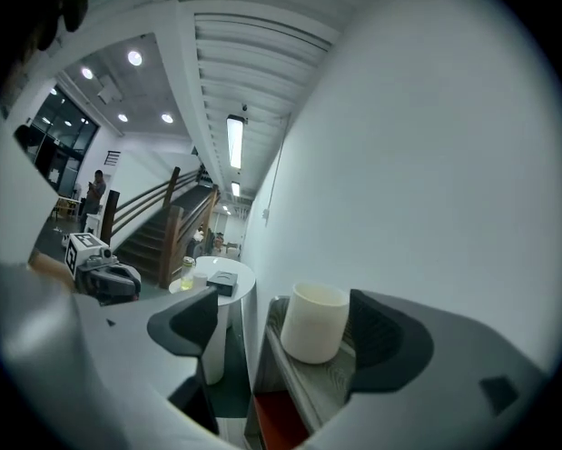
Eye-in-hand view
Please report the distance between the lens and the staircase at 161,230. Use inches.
97.2

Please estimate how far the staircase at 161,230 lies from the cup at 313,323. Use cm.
357.1

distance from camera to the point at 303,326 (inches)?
5.6

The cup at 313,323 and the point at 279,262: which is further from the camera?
point at 279,262

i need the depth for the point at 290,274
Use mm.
518

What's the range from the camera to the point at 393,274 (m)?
0.164

